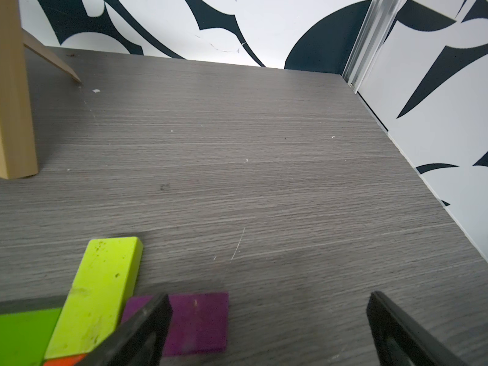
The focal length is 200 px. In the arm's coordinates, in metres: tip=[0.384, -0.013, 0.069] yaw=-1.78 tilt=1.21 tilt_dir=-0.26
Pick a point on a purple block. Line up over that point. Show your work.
Purple block: at (200, 323)
Where the gripper would land: (263, 325)
Gap right in the picture ≈ -0.038 m
Gap up in the picture ≈ -0.002 m
Picture right, in the arm's axes = (cos(yaw), sin(yaw)) = (cos(-1.78), sin(-1.78)) = (-0.208, -0.978)
Picture up, in the arm's axes = (-sin(yaw), cos(yaw)) = (0.978, -0.208)
Move = gap right × picture right + gap up × picture up = -0.038 × (-0.208, -0.978) + (-0.002) × (0.978, -0.208) = (0.006, 0.038) m
Target = tip + move = (0.384, -0.013) + (0.006, 0.038) = (0.390, 0.025) m
Distance to move = √(0.006² + 0.038²) = 0.038 m
Lined up before moving (within 0.02 m)? 0.038 ≥ 0.02, so no
